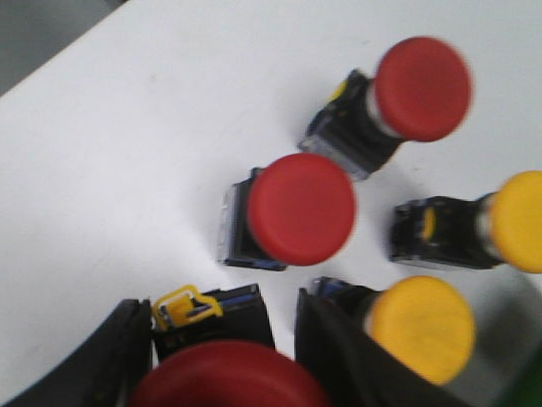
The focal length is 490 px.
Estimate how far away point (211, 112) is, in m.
0.239
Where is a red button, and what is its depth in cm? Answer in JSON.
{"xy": [302, 206], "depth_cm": 16.3}
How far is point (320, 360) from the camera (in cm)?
11.2
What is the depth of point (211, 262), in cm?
23.2
